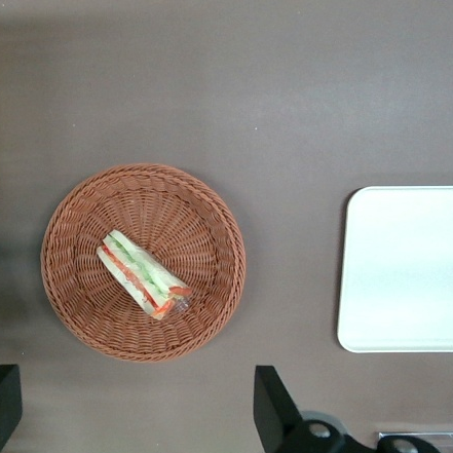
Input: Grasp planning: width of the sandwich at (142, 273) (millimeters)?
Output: 57 mm
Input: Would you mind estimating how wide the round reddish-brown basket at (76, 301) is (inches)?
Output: 11.4 in
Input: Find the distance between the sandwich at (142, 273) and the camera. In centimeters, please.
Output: 53.1 cm
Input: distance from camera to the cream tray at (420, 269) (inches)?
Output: 24.2 in
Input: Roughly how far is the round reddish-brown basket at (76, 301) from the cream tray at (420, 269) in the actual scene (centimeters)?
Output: 53.4 cm
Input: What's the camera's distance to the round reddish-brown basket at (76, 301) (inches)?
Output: 24.0 in
